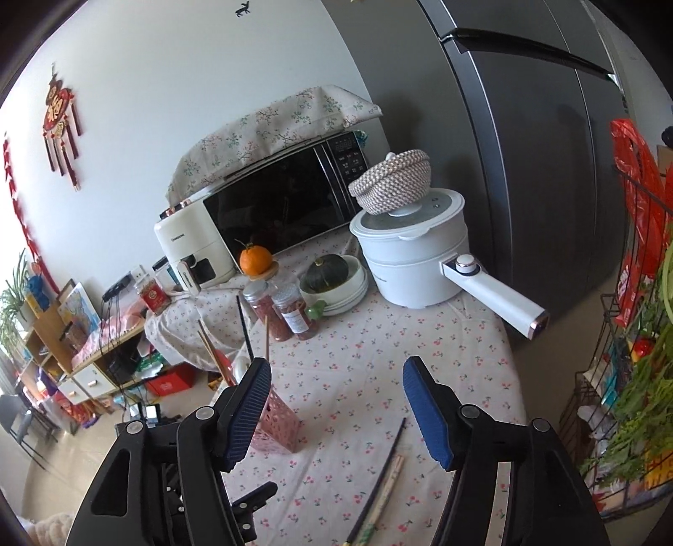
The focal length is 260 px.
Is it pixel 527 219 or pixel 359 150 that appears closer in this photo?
pixel 527 219

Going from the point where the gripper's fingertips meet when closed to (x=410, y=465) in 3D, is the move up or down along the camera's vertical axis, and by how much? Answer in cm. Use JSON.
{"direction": "down", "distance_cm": 18.4}

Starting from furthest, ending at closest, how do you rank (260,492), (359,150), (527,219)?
(359,150)
(527,219)
(260,492)

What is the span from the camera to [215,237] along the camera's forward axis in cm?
75.3

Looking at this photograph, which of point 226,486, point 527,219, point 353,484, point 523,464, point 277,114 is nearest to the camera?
point 523,464

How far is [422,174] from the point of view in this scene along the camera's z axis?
0.414 metres

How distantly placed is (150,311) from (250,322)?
462mm

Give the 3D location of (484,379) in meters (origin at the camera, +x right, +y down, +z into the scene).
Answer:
(0.219, 0.126, 0.331)

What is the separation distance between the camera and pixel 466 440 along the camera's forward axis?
0.067 metres

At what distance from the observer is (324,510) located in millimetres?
256

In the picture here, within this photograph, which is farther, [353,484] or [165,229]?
[165,229]

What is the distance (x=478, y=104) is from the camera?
32.3cm

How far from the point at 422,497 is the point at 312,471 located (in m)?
0.162

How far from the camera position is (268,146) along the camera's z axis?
554 millimetres

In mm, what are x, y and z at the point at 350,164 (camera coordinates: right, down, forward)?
(31, -343, 616)

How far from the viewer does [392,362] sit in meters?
0.432

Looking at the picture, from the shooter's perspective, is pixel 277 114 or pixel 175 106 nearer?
pixel 277 114

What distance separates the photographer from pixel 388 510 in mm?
232

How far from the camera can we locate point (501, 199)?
0.418m

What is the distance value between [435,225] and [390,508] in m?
0.413

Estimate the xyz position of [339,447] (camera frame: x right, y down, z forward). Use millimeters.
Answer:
(1, 224, 336)

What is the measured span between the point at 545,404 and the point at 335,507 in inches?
22.63

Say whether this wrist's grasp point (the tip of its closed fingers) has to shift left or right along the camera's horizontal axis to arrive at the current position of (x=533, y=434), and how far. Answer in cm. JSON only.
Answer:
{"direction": "right", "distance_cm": 6.4}

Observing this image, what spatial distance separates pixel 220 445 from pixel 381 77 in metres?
0.911

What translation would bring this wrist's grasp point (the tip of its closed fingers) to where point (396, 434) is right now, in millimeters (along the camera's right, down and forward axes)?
(81, 159, 193)

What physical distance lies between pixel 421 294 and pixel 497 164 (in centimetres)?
30.1

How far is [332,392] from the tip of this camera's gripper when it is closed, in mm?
327
